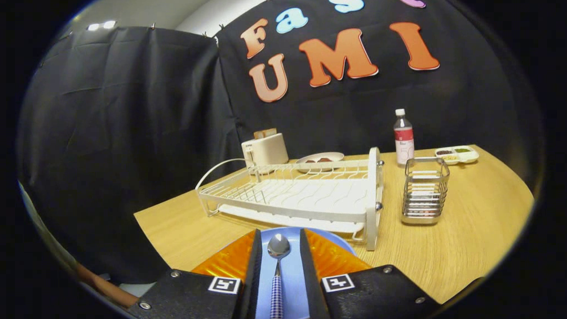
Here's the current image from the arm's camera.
Input: Work out how far the spot at (217,220) is from the camera's viewpoint.
(1) 43cm (2) 22cm
Output: (1)
Input: How much distance separates the camera from the white toaster near (265,150)?
(1) 48cm (2) 72cm (3) 109cm
Output: (2)
Input: Which one is less deep in the scene, the white dish rack near (300,194) or the spot at (221,51)?
(1) the white dish rack near (300,194) (2) the spot at (221,51)
Output: (1)
Input: camera to the spot at (322,54) distance pls
(1) 35cm (2) 75cm
Output: (2)
